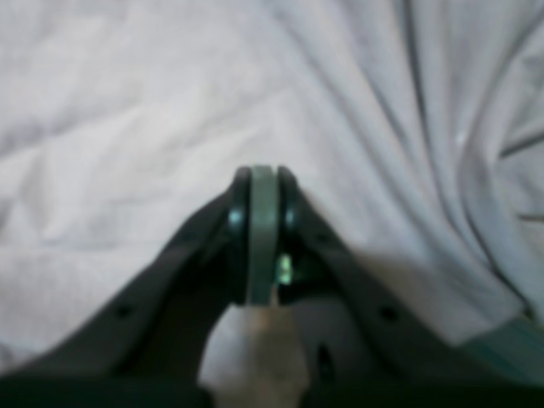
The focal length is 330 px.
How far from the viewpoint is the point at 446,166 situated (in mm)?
148

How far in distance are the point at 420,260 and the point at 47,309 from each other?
0.16 m

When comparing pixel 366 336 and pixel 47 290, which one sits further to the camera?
pixel 47 290

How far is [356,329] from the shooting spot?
6.4 centimetres

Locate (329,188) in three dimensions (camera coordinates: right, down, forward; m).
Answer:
(0.025, -0.007, 0.145)

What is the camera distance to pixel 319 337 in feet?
0.27

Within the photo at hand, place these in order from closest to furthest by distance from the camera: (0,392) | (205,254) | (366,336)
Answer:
(0,392)
(366,336)
(205,254)

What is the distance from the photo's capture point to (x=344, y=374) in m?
0.07

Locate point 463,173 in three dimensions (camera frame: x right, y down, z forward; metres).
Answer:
(0.085, -0.014, 0.150)

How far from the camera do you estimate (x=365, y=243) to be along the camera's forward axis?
0.15 meters

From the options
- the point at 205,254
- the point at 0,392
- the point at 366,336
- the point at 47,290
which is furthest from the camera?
the point at 47,290

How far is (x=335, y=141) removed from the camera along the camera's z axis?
14.2 cm

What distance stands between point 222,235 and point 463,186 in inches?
4.56

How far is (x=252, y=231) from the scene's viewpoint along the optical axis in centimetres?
9.3

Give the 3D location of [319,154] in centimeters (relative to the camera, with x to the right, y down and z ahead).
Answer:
(2.0, -2.1, 14.3)

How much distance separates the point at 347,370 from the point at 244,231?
0.04 metres

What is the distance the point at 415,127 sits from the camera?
0.14 metres

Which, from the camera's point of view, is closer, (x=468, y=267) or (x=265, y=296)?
(x=265, y=296)

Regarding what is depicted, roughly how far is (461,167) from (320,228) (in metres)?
0.09

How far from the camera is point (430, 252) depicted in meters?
0.15

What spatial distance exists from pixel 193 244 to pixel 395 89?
10.9 cm

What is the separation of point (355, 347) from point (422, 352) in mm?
13
